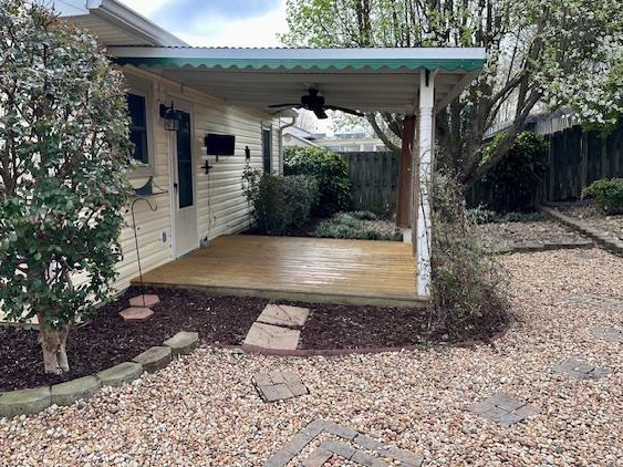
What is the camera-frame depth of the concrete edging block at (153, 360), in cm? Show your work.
Edges: (139, 364), (170, 348)
Real size parallel to the image plane ≈ 24.4 cm
Size in pixels = √((170 - 139)² + (364 - 348)²) = 35 px
Focal length ≈ 460 px
Distance = focal length × real size / size in pixels = 460 × 24.4 / 35 = 320.7 cm
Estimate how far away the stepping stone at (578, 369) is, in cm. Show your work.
Edges: (556, 366), (607, 374)
Real size parallel to the image plane ≈ 36.2 cm
Size in pixels = √((607 - 556)² + (374 - 366)²) = 52 px
Distance = focal length × real size / size in pixels = 460 × 36.2 / 52 = 320.2 cm
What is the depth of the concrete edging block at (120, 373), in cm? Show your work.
Edges: (101, 381), (141, 365)
Real size parallel to the image plane ≈ 28.3 cm
Size in pixels = √((141 - 101)² + (381 - 365)²) = 43 px
Distance = focal length × real size / size in pixels = 460 × 28.3 / 43 = 302.7 cm
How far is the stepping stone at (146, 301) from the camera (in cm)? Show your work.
Edges: (129, 300), (160, 301)
Real size parallel to the image plane ≈ 30.0 cm
Size in pixels = √((160 - 129)² + (301 - 300)²) = 31 px
Distance = focal length × real size / size in pixels = 460 × 30.0 / 31 = 445.2 cm
